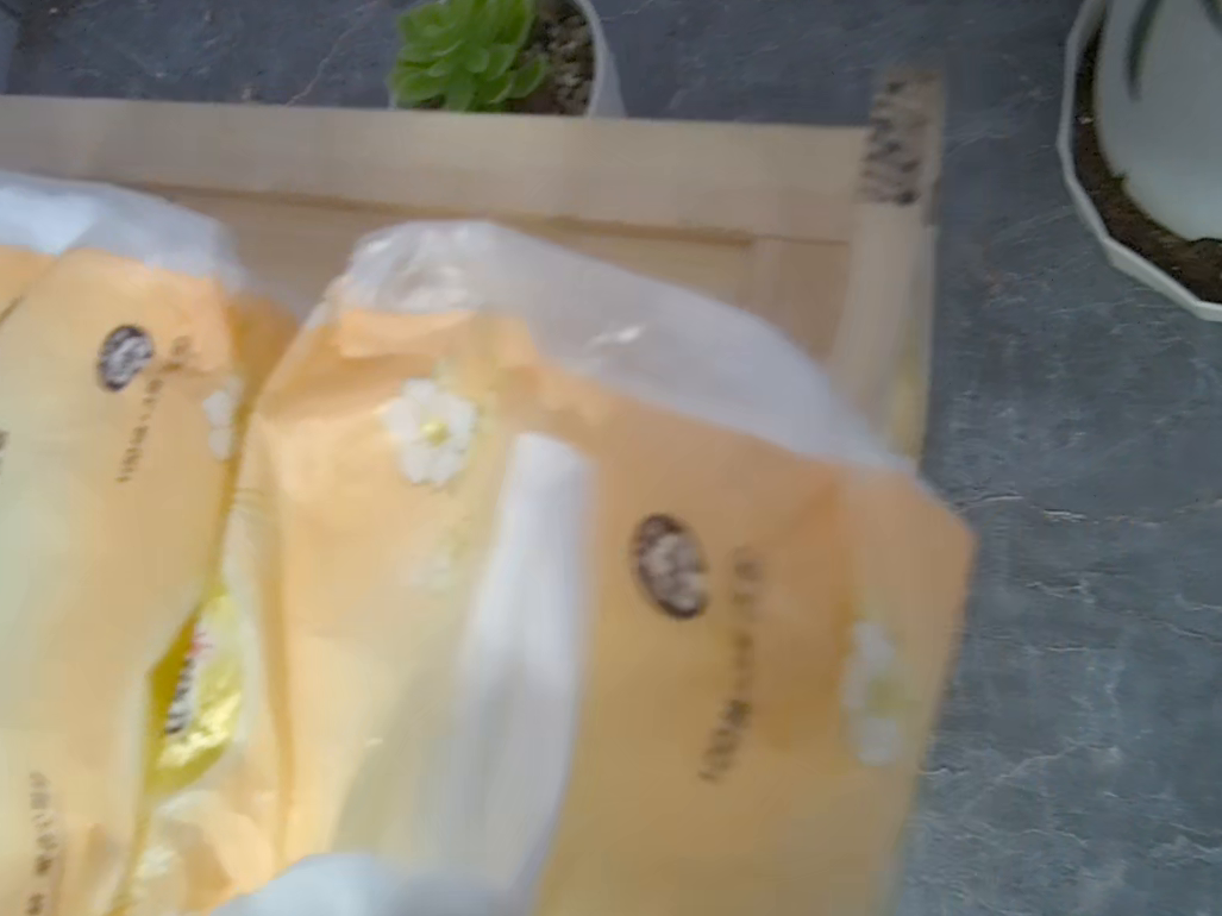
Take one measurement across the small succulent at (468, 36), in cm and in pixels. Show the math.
Real size ≈ 4.7 cm
Edge pixels: (401, 36), (528, 36)
Size in the image = 528 - 401 = 127 px
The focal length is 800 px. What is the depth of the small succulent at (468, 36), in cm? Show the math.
Distance from the camera = focal length * real size / size in the image = 800 * 4.7 / 127 = 29.6 cm
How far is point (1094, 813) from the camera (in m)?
0.30
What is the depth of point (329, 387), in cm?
11.6
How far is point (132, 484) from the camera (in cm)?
12.4
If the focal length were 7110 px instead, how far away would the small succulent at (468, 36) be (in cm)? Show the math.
Distance from the camera = focal length * real size / size in the image = 7110 * 4.7 / 127 = 263.1 cm
